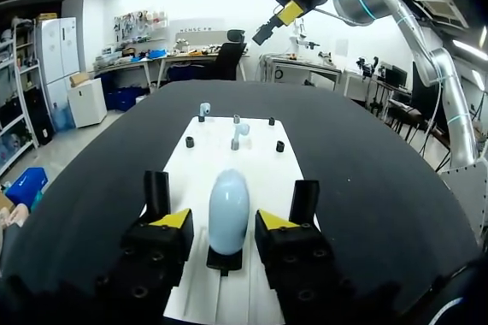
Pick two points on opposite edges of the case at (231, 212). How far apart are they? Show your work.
True size ≈ 2.3 cm
Opposite edges: (208, 212), (249, 212)
Size in the image = 249 − 208 = 41 px
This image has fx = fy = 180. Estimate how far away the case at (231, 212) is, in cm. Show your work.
Depth = focal length × true size / size in the image = 180 × 2.3 / 41 = 10.1 cm
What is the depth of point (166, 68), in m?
2.589
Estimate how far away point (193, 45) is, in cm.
265.4
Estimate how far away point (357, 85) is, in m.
2.724
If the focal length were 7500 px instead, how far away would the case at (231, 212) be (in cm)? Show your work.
Depth = focal length × true size / size in the image = 7500 × 2.3 / 41 = 420.7 cm
